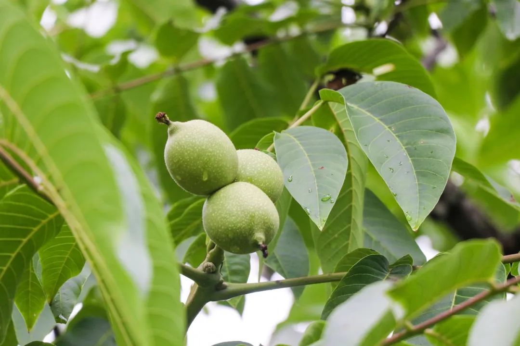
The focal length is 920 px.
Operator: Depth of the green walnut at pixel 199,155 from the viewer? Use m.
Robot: About 0.501 m.
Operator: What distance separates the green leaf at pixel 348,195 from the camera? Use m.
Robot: About 0.594 m.
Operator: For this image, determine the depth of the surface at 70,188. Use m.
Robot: About 0.372 m.
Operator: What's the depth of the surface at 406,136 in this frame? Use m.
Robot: About 0.535 m.
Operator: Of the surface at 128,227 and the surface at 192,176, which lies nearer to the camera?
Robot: The surface at 128,227.
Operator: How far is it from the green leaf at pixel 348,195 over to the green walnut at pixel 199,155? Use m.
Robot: About 0.132 m.
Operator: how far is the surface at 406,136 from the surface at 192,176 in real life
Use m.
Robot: About 0.128 m.
